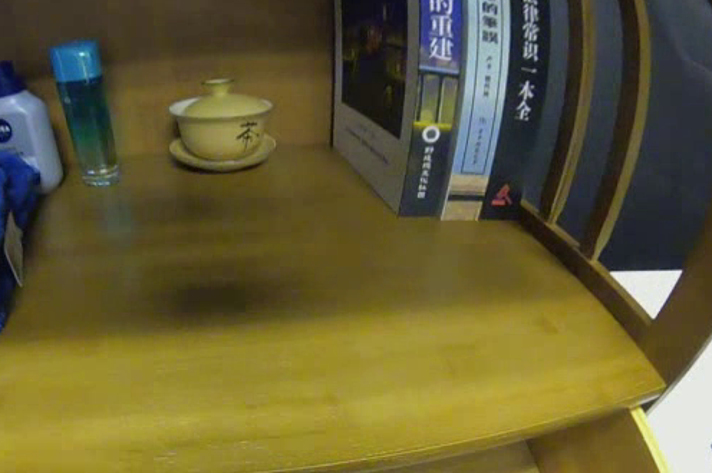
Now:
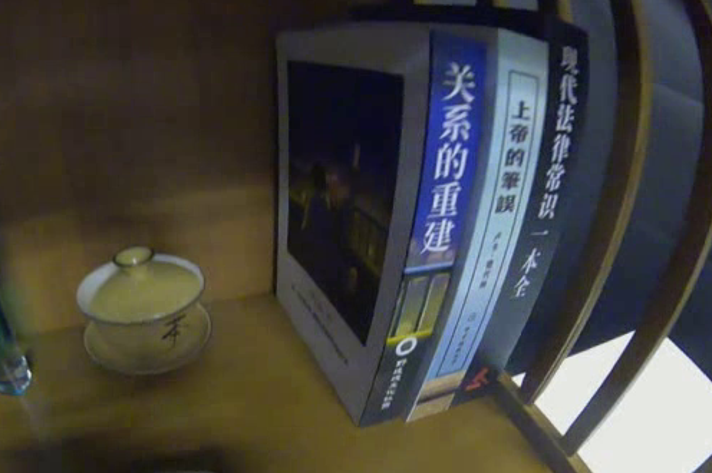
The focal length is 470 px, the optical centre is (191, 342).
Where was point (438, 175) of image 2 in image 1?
[432, 9]
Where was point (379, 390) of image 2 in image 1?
[413, 176]
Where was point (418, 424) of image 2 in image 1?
[452, 225]
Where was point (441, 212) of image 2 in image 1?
[440, 33]
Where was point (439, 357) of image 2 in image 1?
[461, 153]
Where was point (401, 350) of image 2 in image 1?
[427, 137]
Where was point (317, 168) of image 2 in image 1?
[361, 30]
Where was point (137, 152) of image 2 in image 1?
[224, 21]
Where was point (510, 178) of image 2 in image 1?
[489, 20]
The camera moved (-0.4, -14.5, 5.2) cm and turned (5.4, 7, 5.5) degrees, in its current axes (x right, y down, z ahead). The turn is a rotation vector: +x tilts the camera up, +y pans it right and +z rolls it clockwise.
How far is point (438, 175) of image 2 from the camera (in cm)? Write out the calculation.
Same point in image 1: (432, 9)
Lens distortion: too large to triangulate
Estimated depth ≈ 16.6 cm
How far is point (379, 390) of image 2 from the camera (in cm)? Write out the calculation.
Same point in image 1: (413, 176)
Lens distortion: too large to triangulate
Estimated depth ≈ 25.5 cm
